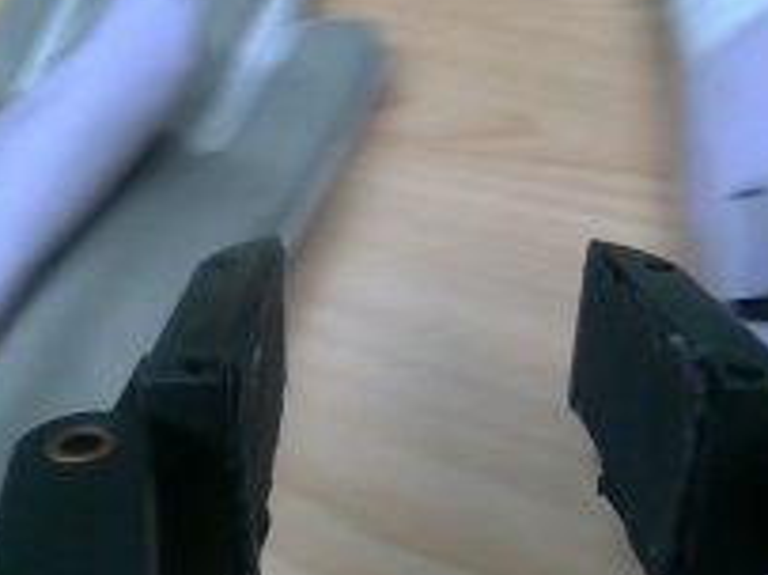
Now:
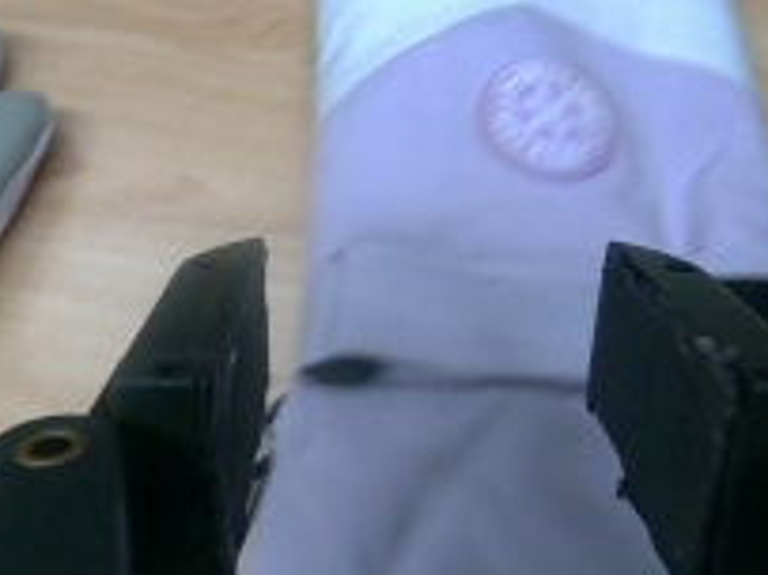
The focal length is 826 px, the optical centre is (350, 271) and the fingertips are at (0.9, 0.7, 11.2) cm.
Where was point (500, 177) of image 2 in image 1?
out of view
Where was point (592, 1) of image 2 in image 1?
out of view
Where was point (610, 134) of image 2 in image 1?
out of view
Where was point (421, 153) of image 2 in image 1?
out of view
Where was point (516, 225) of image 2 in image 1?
out of view
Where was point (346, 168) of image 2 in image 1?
[741, 106]
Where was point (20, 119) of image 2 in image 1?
[361, 46]
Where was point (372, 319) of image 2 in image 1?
out of view
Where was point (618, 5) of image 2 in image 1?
out of view
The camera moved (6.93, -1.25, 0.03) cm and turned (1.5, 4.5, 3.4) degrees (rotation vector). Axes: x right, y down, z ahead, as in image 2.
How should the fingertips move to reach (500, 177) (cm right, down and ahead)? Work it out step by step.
Match in image 1: out of view, so can't triangulate
Depth ≈ 17.1 cm
Right of the camera = (x - centre x) · depth / focal length = (500 - 350) · 17.1 / 826 = 3.1 cm
Down from the camera = (y - centre y) · depth / focal length = (177 - 271) · 17.1 / 826 = -1.9 cm
Offset = (right, down, depth) - fingertips = (3.1, -1.9, 17.1) - (0.9, 0.7, 11.2) = (2.2, -2.6, 5.9) cm
If I closed now, would that point be between the fingertips? no
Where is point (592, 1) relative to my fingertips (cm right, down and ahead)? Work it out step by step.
Match in image 1: out of view, so can't triangulate
Depth ≈ 19.4 cm
Right of the camera = (x - centre x) · depth / focal length = (592 - 350) · 19.4 / 826 = 5.7 cm
Down from the camera = (y - centre y) · depth / focal length = (1 - 271) · 19.4 / 826 = -6.3 cm
Offset = (right, down, depth) - fingertips = (5.7, -6.3, 19.4) - (0.9, 0.7, 11.2) = (4.8, -7.0, 8.2) cm
If I closed now, would that point be between the fingertips? no
